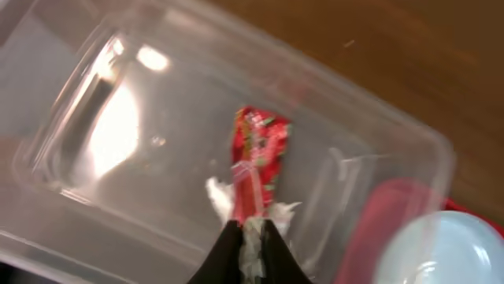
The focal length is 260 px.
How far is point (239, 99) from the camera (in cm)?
27.2
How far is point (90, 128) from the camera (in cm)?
24.3
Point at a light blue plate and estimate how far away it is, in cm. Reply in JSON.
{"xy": [465, 261], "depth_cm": 30.3}
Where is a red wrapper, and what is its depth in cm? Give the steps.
Position in the image: (261, 127)
Edge pixels: (232, 161), (279, 172)
Span in the image = sqrt((279 - 232)^2 + (172 - 161)^2) = 48 px
Real span: about 4.5 cm
Distance from the camera = focal length * real span / span in the image = 260 * 4.5 / 48 = 24.4 cm
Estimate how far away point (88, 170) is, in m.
0.239
